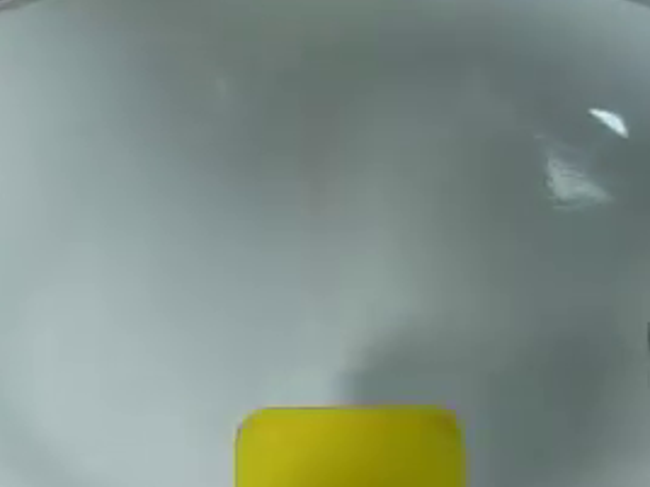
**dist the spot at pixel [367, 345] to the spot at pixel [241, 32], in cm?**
around 16.4 centimetres

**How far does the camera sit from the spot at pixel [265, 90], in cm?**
around 22.6 centimetres

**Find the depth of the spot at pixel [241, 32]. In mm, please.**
around 239 millimetres

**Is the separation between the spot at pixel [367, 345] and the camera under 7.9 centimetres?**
no

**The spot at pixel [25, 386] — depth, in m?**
around 0.178 metres

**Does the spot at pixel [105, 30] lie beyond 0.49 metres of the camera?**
no

